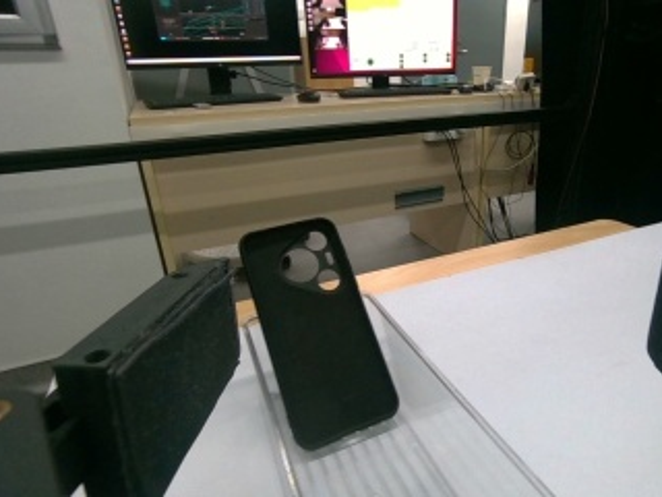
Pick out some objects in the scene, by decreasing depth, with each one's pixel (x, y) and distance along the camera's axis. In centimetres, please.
- computer monitor: [379, 40]; 178.9 cm
- black keyboard: [354, 92]; 173.8 cm
- black keyboard: [236, 98]; 160.5 cm
- computer monitor: [216, 36]; 158.8 cm
- wooden desk: [214, 199]; 141.6 cm
- wooden desk: [445, 266]; 62.5 cm
- black phone case: [332, 371]; 32.7 cm
- clear plastic tray: [437, 444]; 31.0 cm

